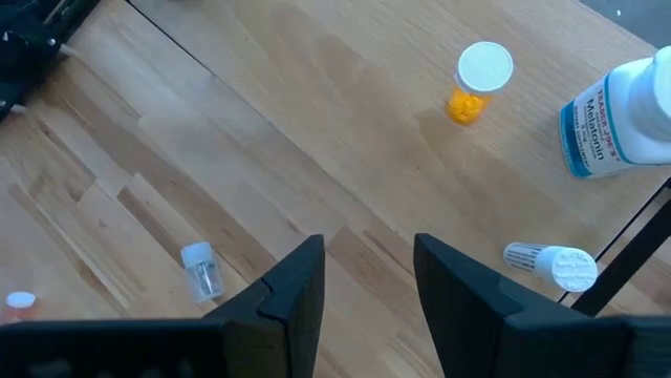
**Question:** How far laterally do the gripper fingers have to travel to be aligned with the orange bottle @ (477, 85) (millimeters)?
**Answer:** Roughly 57 millimeters right.

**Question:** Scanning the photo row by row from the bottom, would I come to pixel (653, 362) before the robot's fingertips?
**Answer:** Yes.

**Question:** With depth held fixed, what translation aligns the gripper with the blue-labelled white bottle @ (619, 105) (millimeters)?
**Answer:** I'd say 118 millimeters right and 37 millimeters up.

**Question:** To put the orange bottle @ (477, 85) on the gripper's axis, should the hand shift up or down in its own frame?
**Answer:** You'd move up.

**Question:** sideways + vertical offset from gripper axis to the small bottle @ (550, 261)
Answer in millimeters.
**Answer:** Go 80 millimeters right and 25 millimeters down.

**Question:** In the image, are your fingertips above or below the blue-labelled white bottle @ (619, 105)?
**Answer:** In the image, the fingertips are below the blue-labelled white bottle @ (619, 105).

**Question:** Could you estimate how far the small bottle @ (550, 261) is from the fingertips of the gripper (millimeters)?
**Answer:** My estimate: 89 millimeters.

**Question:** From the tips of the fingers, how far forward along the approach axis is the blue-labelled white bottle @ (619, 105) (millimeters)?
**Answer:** Still 64 millimeters.

